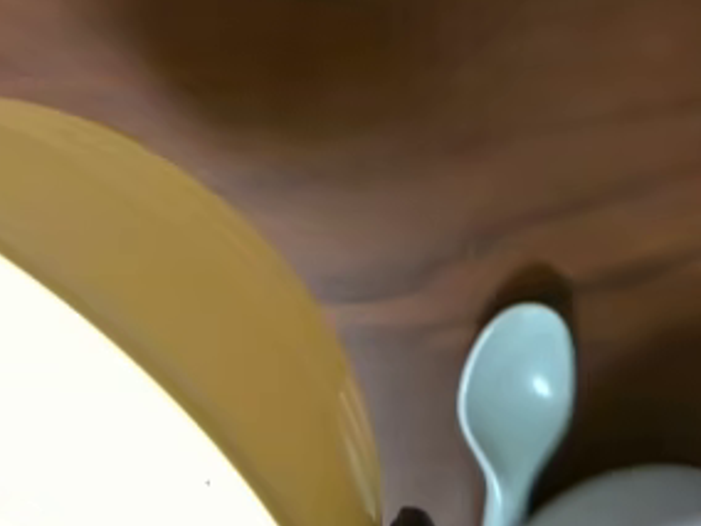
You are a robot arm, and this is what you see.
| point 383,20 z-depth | 21 cm |
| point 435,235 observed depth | 22 cm |
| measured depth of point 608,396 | 24 cm |
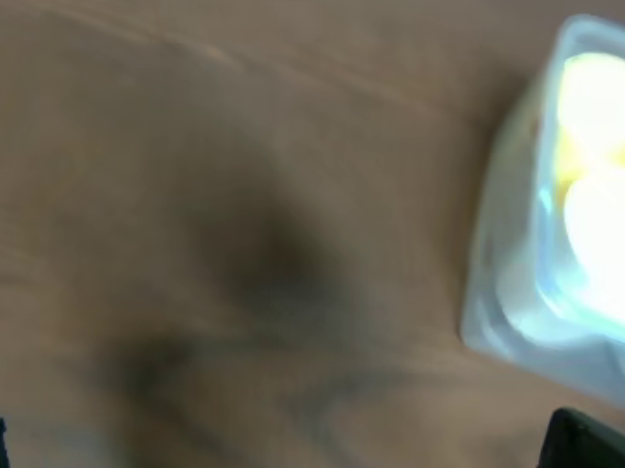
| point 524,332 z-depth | 28 cm |
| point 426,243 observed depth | 36 cm |
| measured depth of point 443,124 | 40 cm |
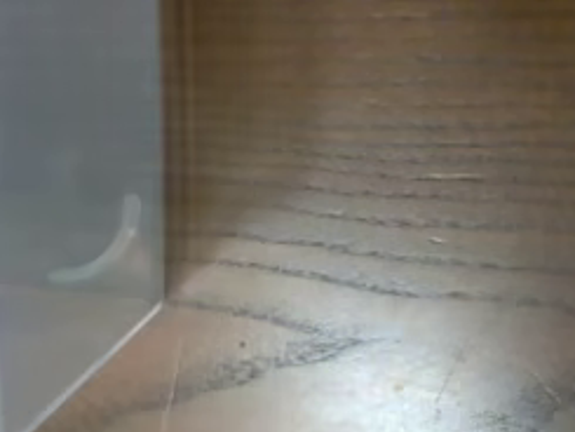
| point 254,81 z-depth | 21 cm |
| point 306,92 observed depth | 20 cm |
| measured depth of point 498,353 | 20 cm |
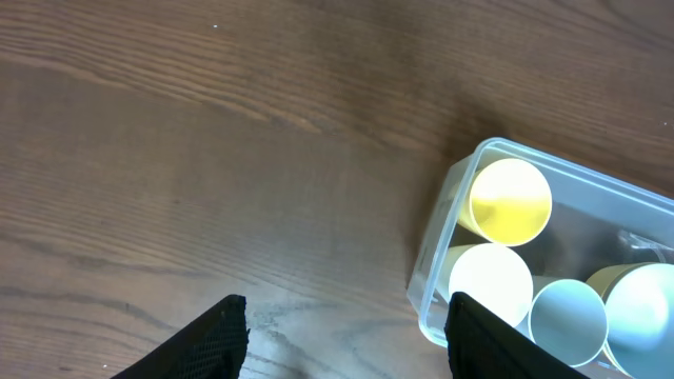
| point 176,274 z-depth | 37 cm |
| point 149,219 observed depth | 37 cm |
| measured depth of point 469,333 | 8 cm |
